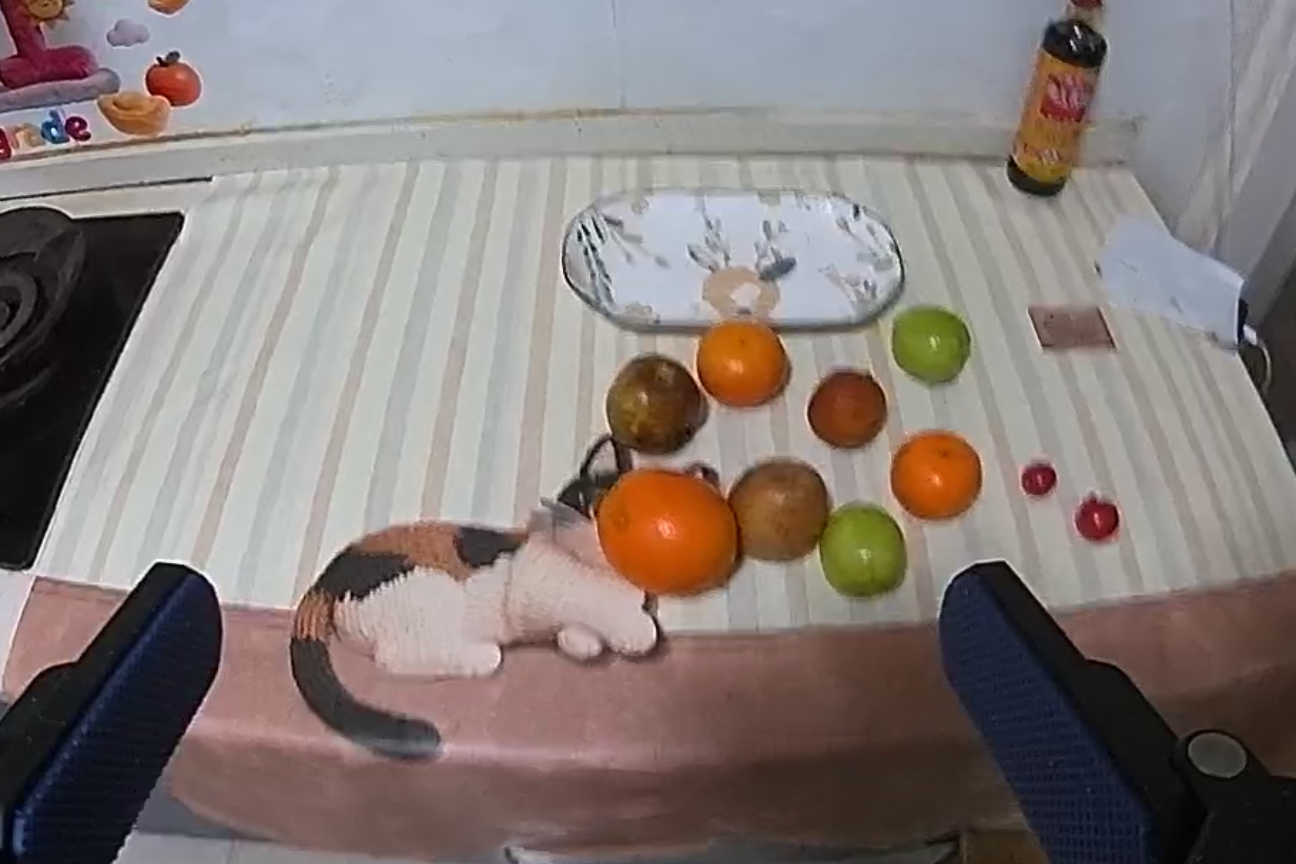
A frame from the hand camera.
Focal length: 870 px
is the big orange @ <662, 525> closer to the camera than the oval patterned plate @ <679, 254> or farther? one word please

closer

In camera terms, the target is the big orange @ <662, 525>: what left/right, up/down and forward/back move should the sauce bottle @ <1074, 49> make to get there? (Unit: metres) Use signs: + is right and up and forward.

(-0.381, -0.347, -0.163)

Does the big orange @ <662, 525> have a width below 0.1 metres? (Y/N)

Y

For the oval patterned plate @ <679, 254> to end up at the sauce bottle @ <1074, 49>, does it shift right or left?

right

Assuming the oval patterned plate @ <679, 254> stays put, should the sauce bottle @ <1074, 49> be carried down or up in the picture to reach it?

down

